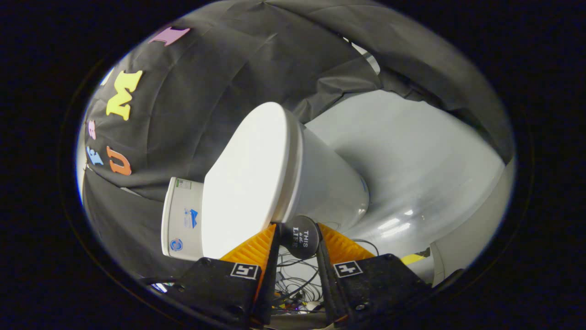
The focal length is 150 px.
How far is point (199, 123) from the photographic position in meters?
0.73

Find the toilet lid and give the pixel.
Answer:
[249, 183]

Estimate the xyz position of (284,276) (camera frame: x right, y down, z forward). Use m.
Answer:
(-0.063, 0.624, 0.532)

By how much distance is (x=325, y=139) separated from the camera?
714mm

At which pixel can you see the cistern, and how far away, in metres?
(182,217), 0.363 metres

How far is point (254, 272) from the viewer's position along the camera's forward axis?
0.06m

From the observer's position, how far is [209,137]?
0.84 meters

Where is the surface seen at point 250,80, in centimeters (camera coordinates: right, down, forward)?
(-25.7, -54.7, 64.8)

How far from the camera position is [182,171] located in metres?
0.94

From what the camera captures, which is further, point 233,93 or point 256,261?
point 233,93

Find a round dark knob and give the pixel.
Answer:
[300,237]

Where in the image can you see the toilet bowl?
[329,183]

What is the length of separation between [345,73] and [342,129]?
371mm

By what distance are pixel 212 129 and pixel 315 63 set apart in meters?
0.76

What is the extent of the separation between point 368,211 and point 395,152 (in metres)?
0.24

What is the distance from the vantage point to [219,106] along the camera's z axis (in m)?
0.71

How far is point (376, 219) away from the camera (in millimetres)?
381

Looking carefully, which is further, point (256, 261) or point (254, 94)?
point (254, 94)

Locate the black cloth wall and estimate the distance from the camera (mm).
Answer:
(206, 91), 589 mm

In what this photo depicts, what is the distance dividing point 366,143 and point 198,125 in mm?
934

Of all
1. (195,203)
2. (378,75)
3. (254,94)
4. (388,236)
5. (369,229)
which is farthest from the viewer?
(254,94)

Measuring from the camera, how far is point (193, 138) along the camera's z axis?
0.79 meters
